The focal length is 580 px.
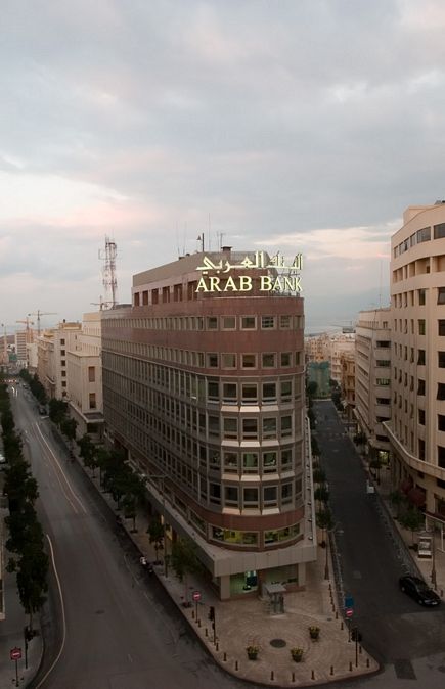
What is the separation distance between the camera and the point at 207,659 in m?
43.4

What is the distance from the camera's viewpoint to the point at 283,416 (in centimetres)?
5512

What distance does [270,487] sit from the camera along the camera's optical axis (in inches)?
2143

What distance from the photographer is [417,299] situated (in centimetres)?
7612

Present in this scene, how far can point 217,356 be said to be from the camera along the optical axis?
2180 inches

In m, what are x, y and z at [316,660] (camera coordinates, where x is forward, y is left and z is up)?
(42.56, -6.88, -23.16)

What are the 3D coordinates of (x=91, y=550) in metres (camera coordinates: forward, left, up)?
(66.50, 14.97, -23.56)

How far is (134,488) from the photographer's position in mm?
70500

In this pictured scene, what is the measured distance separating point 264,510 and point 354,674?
1624cm

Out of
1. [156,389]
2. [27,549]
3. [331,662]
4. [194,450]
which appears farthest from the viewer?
[156,389]

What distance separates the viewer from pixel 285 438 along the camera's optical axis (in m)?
55.2

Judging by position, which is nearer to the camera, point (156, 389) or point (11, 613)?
point (11, 613)

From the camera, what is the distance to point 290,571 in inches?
2169

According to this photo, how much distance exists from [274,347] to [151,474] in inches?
1246

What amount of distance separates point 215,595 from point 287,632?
9365 millimetres

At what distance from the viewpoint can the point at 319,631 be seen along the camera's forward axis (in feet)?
153

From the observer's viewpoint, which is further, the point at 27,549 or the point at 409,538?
the point at 409,538

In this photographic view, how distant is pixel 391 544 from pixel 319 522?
1119 centimetres

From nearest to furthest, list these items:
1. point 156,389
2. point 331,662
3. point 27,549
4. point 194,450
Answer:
point 331,662
point 27,549
point 194,450
point 156,389

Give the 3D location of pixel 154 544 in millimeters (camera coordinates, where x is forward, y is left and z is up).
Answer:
(66188, 7681, -22751)

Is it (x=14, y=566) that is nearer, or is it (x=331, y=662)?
(x=331, y=662)

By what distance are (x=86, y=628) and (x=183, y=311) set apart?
102ft

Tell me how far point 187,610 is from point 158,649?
251 inches
